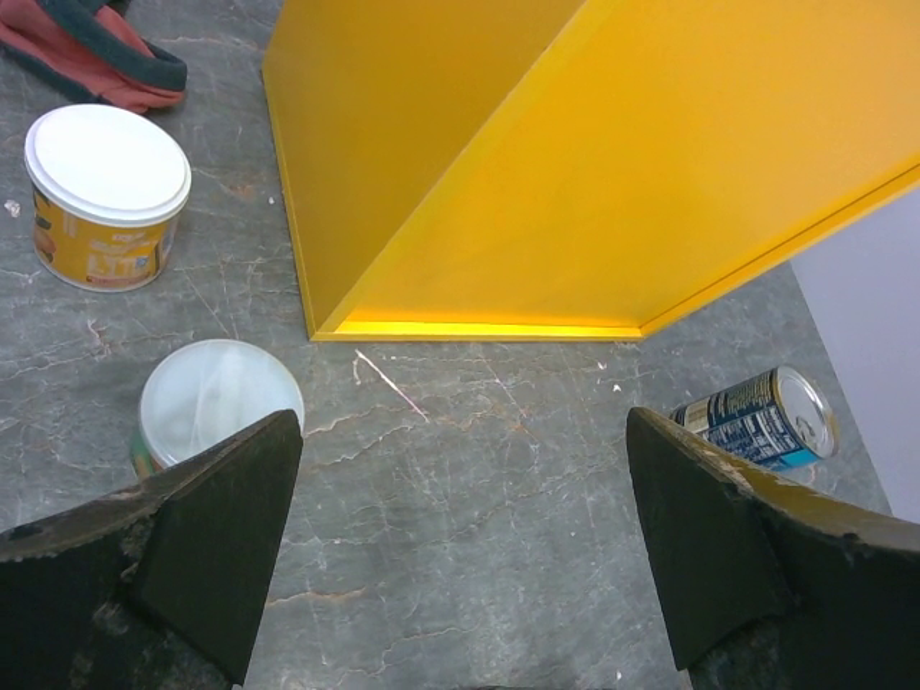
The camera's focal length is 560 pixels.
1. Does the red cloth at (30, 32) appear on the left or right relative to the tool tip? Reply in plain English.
Easy: left.
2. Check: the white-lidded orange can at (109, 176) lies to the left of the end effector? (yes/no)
yes
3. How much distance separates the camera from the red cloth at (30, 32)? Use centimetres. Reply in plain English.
Roughly 31.0cm.
